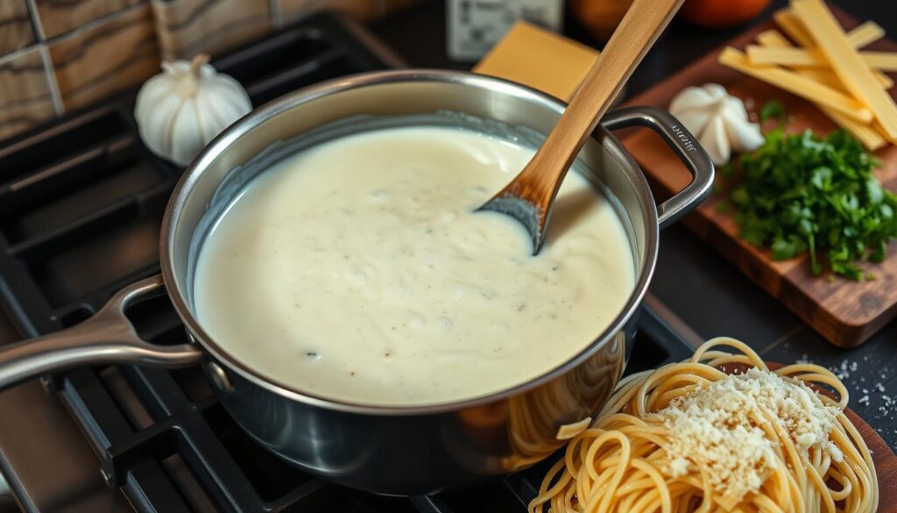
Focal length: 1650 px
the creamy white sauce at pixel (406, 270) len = 21.2 centimetres.
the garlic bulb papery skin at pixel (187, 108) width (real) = 6.2 centimetres.
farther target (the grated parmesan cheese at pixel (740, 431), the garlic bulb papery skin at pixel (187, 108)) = The garlic bulb papery skin.
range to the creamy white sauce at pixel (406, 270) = 80.4 centimetres.
